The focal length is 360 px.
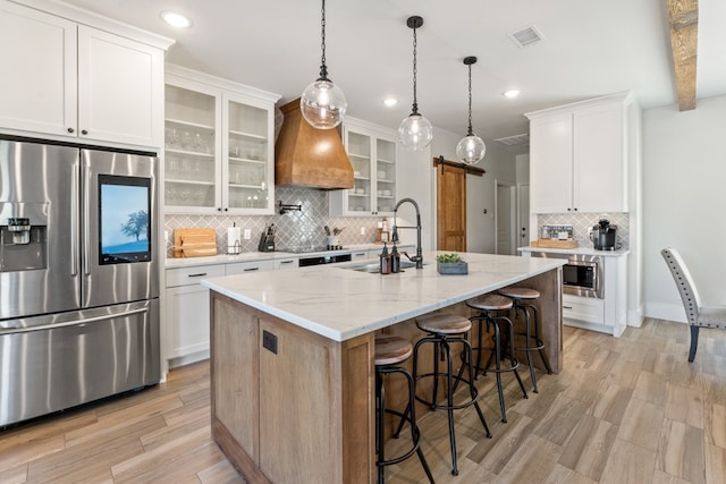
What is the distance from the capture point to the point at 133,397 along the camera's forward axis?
2.57 m

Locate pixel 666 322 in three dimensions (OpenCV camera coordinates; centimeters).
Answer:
(365, 97, 429)

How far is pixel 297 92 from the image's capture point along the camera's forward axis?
385 cm

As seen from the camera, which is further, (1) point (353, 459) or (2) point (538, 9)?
(2) point (538, 9)

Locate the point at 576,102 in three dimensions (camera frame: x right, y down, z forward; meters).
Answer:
(2.53, -1.65, 4.21)

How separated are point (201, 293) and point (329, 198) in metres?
2.22

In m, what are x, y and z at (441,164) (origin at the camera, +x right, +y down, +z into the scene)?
(1.24, -1.21, 5.61)

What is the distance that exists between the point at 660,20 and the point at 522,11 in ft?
3.29

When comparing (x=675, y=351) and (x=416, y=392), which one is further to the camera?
(x=675, y=351)

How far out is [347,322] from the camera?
1215mm

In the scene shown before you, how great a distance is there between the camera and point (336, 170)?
13.9ft

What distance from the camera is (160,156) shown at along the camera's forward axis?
8.92 feet

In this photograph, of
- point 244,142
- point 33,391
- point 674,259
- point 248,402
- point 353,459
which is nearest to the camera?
point 353,459

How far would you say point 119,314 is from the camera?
248 cm

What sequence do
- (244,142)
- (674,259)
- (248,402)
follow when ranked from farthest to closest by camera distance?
(244,142)
(674,259)
(248,402)

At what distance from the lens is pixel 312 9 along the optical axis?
7.81 feet

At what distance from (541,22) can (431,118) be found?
7.97 ft

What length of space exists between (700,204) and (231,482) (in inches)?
214

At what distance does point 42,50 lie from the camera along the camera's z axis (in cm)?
223

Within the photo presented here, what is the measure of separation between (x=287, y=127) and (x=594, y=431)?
12.7ft

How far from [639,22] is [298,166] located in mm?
3050

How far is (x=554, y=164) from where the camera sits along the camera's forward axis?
448 cm
